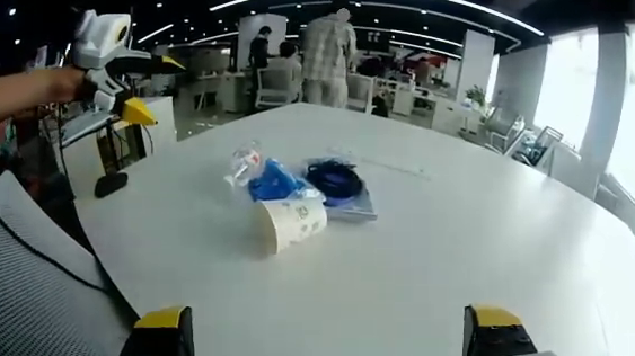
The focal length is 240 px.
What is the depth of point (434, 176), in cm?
57.0
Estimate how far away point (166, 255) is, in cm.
27.7
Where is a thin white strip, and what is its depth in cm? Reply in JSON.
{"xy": [402, 43], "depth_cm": 462.9}
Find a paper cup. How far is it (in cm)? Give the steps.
Location: (291, 220)
Edges: (289, 199), (298, 241)
Size in the image = √((298 - 289)² + (241 - 199)²) = 43 px
Physical size ≈ 5.5 cm
Distance from the camera = focal length × physical size / size in the image = 240 × 5.5 / 43 = 30.7 cm
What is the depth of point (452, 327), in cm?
22.5
